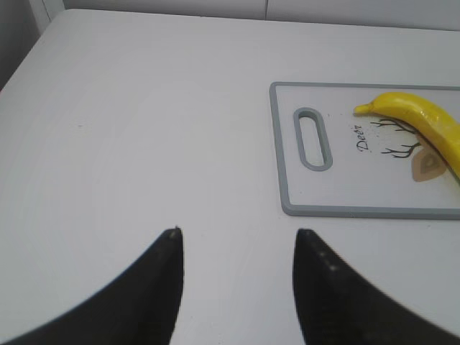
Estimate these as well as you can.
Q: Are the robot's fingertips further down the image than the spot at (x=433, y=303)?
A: No.
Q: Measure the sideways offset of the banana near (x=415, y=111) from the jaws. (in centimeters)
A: Maybe 23.0 centimeters to the right.
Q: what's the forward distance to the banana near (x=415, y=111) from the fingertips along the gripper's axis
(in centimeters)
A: 34.9 centimeters along the approach axis.
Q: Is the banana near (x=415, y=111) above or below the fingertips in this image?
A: In the image, the banana near (x=415, y=111) is above the fingertips.
